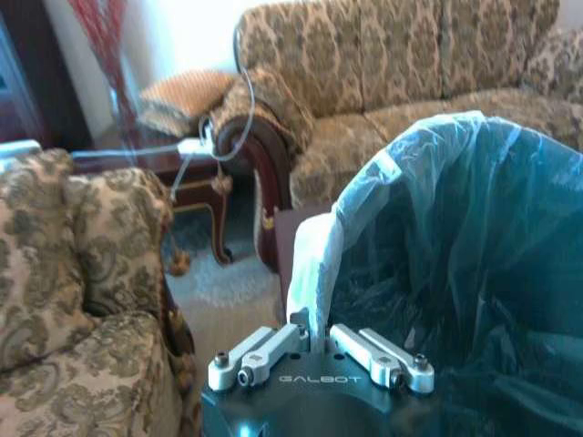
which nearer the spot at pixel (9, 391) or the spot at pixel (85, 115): The spot at pixel (9, 391).
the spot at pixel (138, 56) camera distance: 1.98 m.
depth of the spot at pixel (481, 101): 1.75 m.
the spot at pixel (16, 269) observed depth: 0.72 m.
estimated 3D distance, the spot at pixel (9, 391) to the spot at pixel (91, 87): 1.84 m.
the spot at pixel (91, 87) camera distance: 2.03 m.
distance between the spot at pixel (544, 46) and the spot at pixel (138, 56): 2.59 m.
